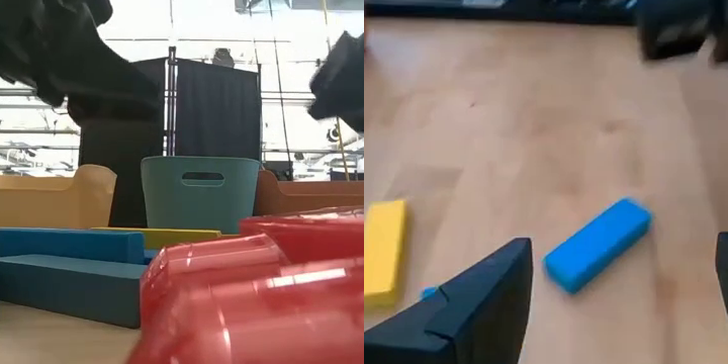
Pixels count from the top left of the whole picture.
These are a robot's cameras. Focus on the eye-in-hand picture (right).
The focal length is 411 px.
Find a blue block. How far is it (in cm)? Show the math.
Position in the image: (599, 243)
Edges: (583, 226), (612, 261)
Apparent size = √((612 − 583)² + (261 − 226)²) = 45 px
True size ≈ 2.8 cm
Depth = focal length × true size ÷ apparent size = 411 × 2.8 ÷ 45 = 25.6 cm
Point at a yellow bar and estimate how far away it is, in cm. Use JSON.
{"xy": [378, 252], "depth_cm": 24.1}
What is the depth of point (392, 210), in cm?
26.5
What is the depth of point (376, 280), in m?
0.23
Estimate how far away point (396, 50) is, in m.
0.45
